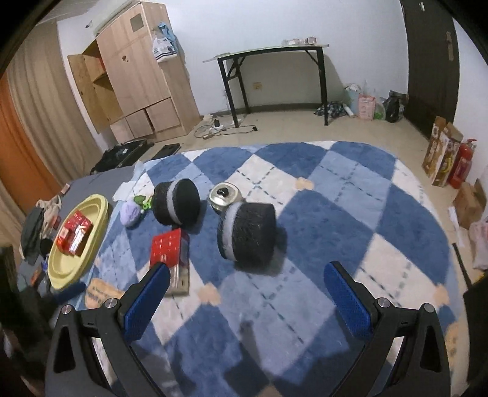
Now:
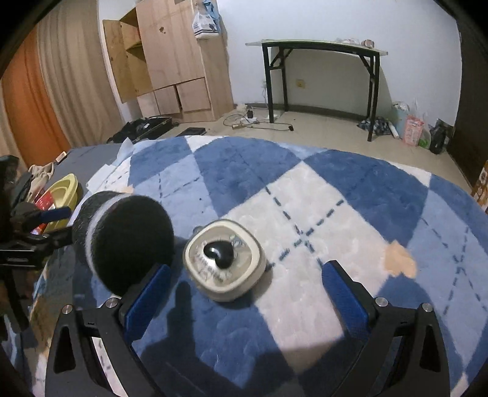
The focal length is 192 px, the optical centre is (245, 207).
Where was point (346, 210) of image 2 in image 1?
[278, 170]
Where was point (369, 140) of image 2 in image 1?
[326, 125]
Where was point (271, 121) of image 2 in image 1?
[237, 126]
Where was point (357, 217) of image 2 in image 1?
[283, 171]
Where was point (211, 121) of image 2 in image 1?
[183, 135]
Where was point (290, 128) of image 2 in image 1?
[254, 129]
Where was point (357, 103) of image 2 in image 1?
[310, 94]
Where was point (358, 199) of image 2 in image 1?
[283, 164]
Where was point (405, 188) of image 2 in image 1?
[311, 154]
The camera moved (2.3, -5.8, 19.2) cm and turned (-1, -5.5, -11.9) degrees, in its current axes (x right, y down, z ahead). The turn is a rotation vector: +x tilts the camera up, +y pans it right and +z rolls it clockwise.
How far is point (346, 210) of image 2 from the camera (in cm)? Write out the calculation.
Match in image 1: (278, 170)
Lens distortion: too large to triangulate
Depth by eye: about 13.9 cm
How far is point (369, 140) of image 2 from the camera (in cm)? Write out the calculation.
Match in image 1: (326, 125)
Lens distortion: too large to triangulate
Depth by eye: about 125.4 cm
